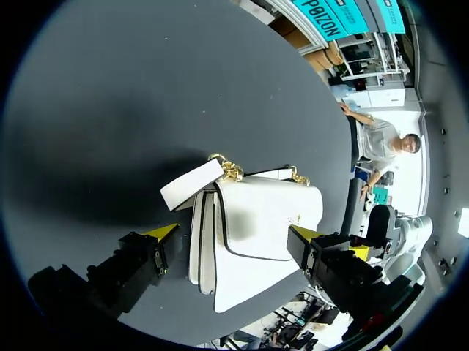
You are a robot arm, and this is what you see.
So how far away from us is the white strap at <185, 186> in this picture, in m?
roughly 0.107m
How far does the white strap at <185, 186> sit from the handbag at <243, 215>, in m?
roughly 0.052m
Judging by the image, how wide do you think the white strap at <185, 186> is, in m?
roughly 0.016m
